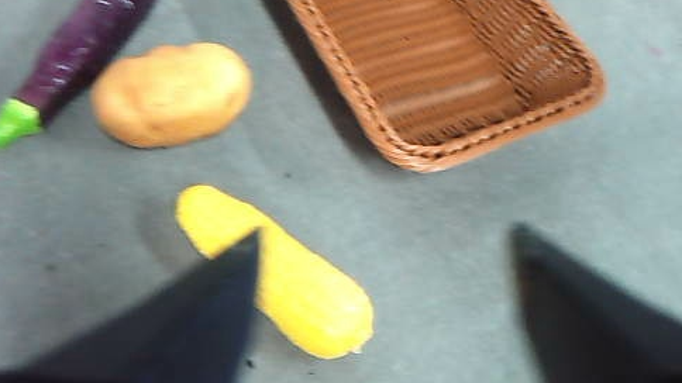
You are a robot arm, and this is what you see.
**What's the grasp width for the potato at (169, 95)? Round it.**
6 centimetres

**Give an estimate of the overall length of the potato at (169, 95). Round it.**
10 centimetres

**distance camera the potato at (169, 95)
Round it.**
38 centimetres

